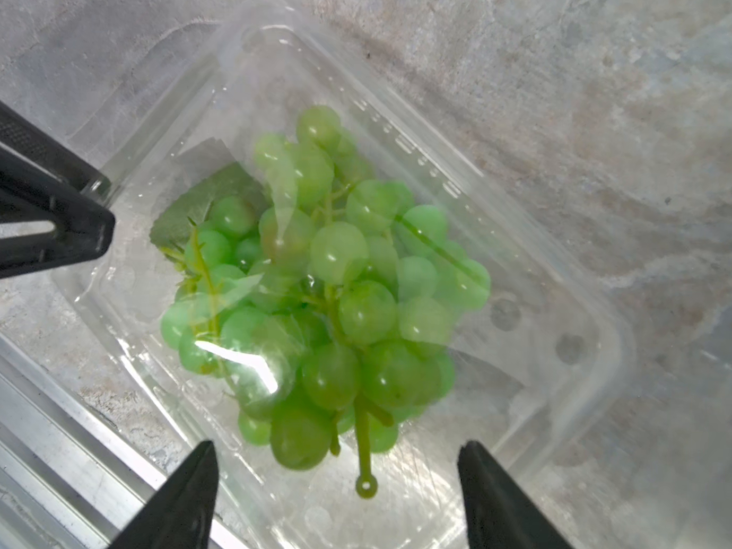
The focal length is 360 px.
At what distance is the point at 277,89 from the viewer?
0.635 ft

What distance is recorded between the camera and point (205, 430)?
19.6cm

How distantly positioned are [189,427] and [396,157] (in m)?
0.18

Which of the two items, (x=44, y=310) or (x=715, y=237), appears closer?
(x=715, y=237)

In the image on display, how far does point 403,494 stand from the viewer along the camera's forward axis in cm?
18.9

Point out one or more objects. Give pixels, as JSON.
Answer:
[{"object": "clear clamshell", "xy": [549, 408]}]

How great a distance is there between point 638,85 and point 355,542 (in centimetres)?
25.9

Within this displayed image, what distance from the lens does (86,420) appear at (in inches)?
7.91

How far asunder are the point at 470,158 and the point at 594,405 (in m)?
0.13

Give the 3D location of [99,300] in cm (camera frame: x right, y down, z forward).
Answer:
(-15.5, 1.4, 20.1)

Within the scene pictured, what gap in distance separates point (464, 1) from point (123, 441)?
29.3 cm

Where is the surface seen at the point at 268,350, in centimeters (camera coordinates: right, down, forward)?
(-3.3, 2.4, 12.0)

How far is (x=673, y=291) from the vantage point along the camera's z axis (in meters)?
0.18

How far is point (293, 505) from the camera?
19.3cm

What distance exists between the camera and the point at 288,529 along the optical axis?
193 mm

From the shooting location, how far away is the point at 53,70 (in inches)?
8.00

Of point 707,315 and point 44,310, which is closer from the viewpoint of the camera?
point 707,315
